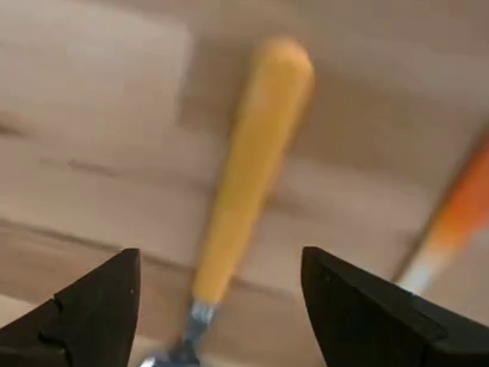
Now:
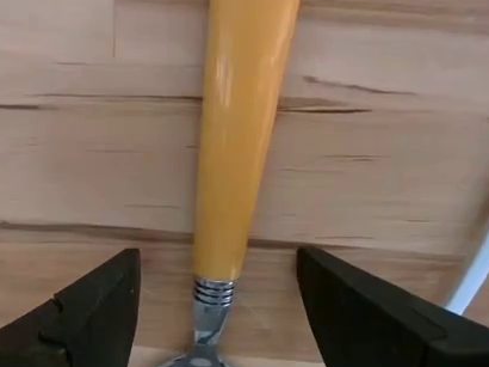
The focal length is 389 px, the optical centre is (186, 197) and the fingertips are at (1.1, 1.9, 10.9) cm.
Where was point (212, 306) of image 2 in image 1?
[199, 317]
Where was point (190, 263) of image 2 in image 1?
[189, 287]
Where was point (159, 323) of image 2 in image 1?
[157, 322]
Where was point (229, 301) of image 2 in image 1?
[211, 316]
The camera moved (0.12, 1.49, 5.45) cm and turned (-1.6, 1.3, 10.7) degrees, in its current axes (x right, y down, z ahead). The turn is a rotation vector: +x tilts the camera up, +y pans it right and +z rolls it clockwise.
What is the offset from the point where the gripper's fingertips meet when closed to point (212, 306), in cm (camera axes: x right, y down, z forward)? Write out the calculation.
In image 1: (199, 317)
Lens distortion: small
Without the rotation = (199, 317) rotated by (1.6, -1.3, -10.7) degrees = (211, 302)
Parallax in y = 302 - 306 = -4 px, too small to triangulate
Depth by eye ≈ 11.1 cm
Right of the camera = (x - centre x) * depth / focal length = (212 - 186) * 11.1 / 389 = 0.7 cm
Down from the camera = (y - centre y) * depth / focal length = (306 - 197) * 11.1 / 389 = 3.1 cm
Offset = (right, down, depth) - fingertips = (0.7, 3.1, 11.1) - (1.1, 1.9, 10.9) = (-0.4, 1.2, 0.2) cm
Would closing now pinch that exact spot? maybe
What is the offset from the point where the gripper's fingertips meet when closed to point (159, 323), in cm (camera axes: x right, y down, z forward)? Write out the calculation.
In image 1: (157, 322)
Lens distortion: small, but the shift is too small to rely on once the turn is undone
Depth by eye ≈ 12.5 cm
Right of the camera = (x - centre x) * depth / focal length = (159 - 186) * 12.5 / 389 = -0.9 cm
Down from the camera = (y - centre y) * depth / focal length = (323 - 197) * 12.5 / 389 = 4.0 cm
Offset = (right, down, depth) - fingertips = (-0.9, 4.0, 12.5) - (1.1, 1.9, 10.9) = (-2.0, 2.1, 1.6) cm
Would closing now pinch that exact spot? no
